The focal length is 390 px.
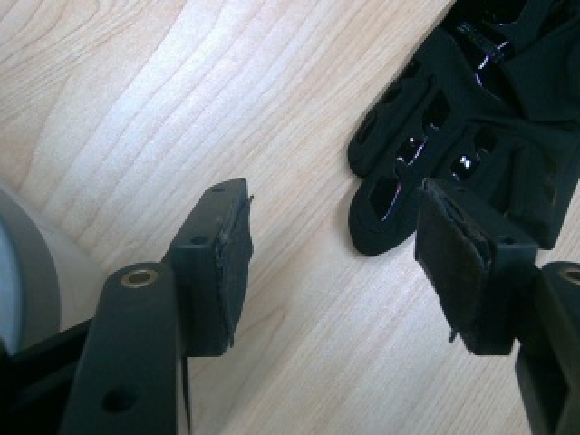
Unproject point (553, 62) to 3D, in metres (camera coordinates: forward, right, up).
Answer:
(0.186, 0.130, 0.076)

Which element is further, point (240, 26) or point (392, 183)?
point (240, 26)

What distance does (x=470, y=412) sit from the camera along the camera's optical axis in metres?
0.160

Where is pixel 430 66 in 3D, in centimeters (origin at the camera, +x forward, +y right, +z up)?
(17.9, 6.5, 7.0)

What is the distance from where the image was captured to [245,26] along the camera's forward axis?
18.7 centimetres

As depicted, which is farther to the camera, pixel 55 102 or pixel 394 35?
pixel 394 35

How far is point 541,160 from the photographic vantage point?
6.71 inches

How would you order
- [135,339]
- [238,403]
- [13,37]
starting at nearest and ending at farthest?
[135,339] < [238,403] < [13,37]

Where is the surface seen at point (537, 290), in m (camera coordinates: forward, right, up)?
(0.072, 0.047, -0.014)

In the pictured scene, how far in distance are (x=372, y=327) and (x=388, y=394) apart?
2.7 centimetres

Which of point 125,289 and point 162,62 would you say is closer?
point 125,289

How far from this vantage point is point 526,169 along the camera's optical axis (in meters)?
0.168

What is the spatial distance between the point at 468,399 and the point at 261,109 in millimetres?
154

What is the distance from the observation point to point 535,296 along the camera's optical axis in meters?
0.073

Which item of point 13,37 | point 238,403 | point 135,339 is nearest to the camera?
point 135,339

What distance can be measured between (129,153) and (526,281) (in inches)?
6.01

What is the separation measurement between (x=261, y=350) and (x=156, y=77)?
0.127 metres

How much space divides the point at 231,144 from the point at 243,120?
13mm

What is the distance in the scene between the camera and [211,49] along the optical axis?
0.182 meters

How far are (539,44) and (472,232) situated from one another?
0.158 metres

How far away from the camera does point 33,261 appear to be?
7.7cm

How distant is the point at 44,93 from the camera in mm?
170

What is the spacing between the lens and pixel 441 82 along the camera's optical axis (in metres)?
0.177
